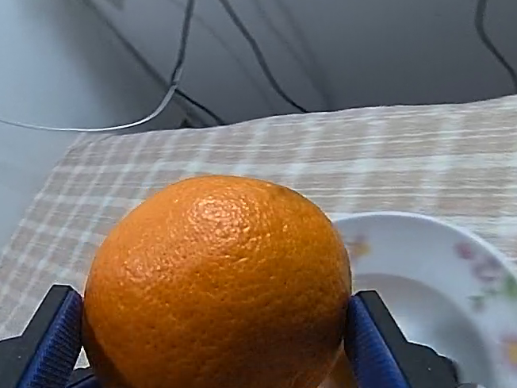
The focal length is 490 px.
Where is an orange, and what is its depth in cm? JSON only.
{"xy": [220, 288], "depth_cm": 9.6}
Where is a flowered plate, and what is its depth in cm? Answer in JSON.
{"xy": [457, 299], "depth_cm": 16.8}
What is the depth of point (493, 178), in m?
0.210
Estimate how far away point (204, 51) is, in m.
0.591
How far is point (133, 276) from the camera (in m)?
0.101
